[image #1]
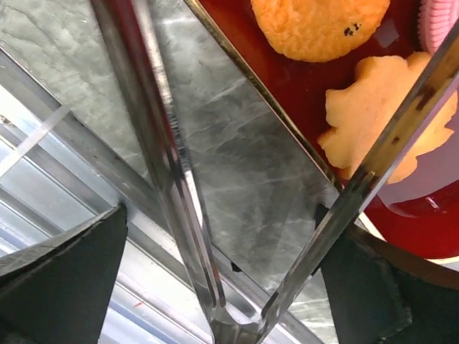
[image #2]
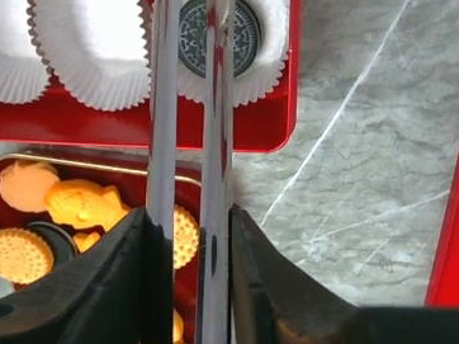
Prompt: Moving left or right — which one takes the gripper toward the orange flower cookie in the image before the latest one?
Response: Right

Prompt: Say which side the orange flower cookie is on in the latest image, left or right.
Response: Left

